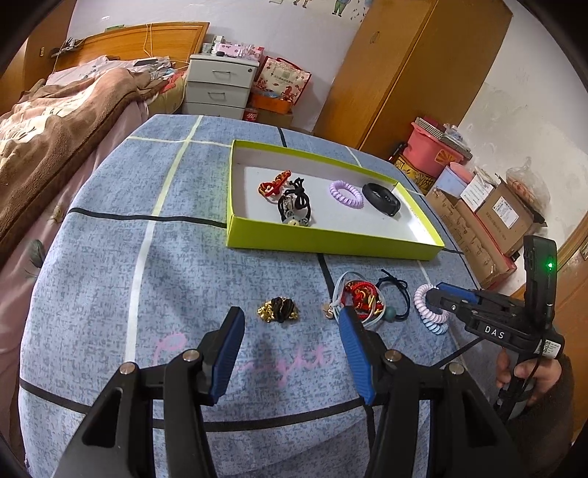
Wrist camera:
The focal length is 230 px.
Is the spot at (x=365, y=196) in excess of 10 centimetres from the lens? Yes or no? -> Yes
how far away is the spot at (x=214, y=408) from the camera in this shot
Answer in a sentence. -> Measured from the camera, the spot at (x=214, y=408) is 10.5 centimetres away.
I'm checking: the spot at (x=297, y=145) further than 60 centimetres from the camera? Yes or no? -> No
Which one's further back, the spot at (x=224, y=221) or the spot at (x=404, y=146)? Answer in a sentence. -> Looking at the spot at (x=224, y=221) and the spot at (x=404, y=146), the one further back is the spot at (x=404, y=146).
is the spot at (x=272, y=151) further away than 40 centimetres from cam
Yes or no? -> No
